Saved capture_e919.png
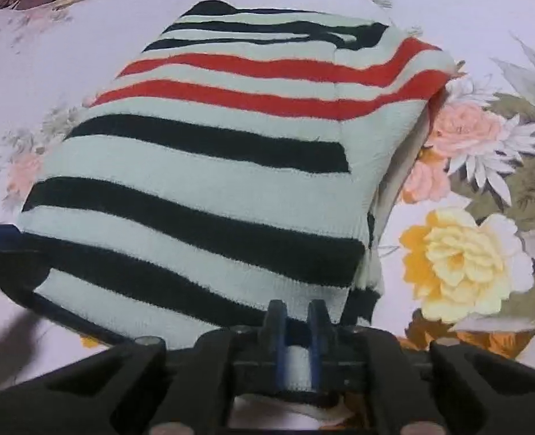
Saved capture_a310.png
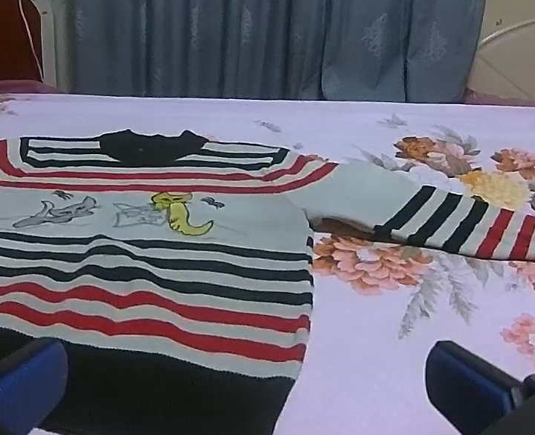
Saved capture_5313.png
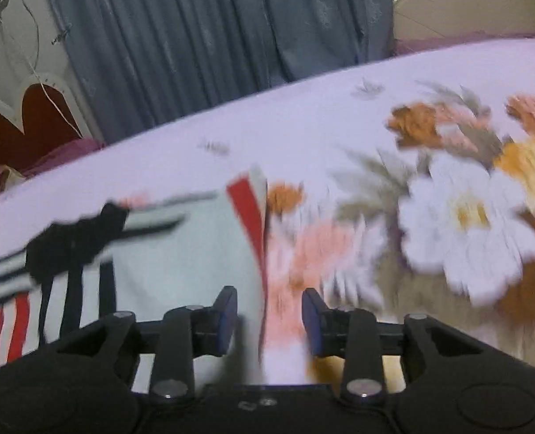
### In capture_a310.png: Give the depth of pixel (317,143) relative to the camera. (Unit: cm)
79.9 cm, roughly.

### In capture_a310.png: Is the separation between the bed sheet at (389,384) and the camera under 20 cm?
No

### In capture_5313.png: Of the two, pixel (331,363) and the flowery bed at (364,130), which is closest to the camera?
Should be pixel (331,363).

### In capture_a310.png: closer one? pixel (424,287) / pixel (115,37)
The closer one is pixel (424,287).

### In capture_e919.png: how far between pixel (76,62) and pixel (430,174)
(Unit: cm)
Somewhere around 38.5 cm.

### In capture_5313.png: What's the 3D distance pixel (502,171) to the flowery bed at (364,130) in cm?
Looks like 15.1 cm.

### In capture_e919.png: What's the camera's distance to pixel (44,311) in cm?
Estimated at 20.0 cm.

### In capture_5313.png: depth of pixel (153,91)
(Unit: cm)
The camera is 133.0 cm from pixel (153,91).

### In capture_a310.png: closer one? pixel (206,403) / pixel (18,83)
Looks like pixel (206,403).

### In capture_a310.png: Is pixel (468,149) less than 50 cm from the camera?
No

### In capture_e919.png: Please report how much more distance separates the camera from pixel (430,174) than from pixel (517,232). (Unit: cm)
Just about 3.5 cm.

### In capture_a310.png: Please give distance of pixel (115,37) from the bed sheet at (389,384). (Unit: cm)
It comes to 174.6 cm.

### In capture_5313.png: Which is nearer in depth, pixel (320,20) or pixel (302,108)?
Pixel (302,108) is in front.

